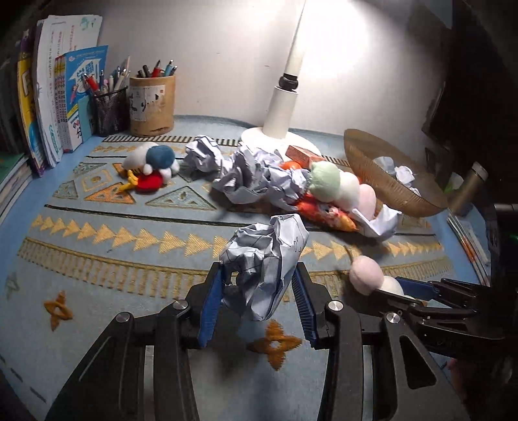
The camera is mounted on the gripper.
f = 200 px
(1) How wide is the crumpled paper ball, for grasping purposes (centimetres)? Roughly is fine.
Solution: Roughly 4 cm.
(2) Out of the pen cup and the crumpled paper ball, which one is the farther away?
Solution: The pen cup.
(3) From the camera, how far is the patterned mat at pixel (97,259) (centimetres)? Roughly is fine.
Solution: Roughly 15 cm.
